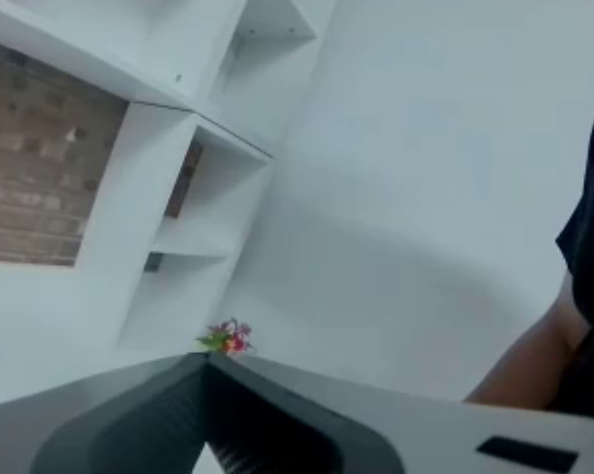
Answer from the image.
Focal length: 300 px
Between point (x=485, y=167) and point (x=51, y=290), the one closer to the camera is point (x=51, y=290).
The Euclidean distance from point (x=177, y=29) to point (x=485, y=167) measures 762 mm.
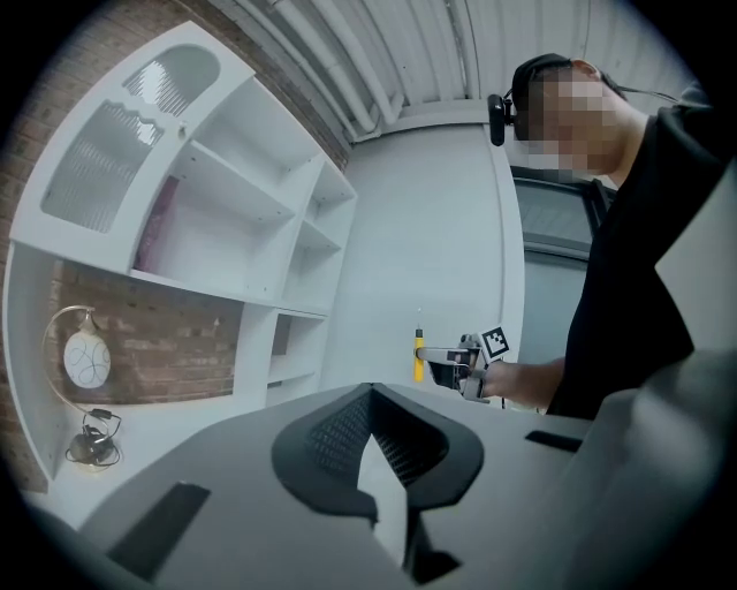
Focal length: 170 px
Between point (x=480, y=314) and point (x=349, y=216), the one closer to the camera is point (x=480, y=314).
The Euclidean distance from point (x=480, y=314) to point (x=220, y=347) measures 1162 mm.
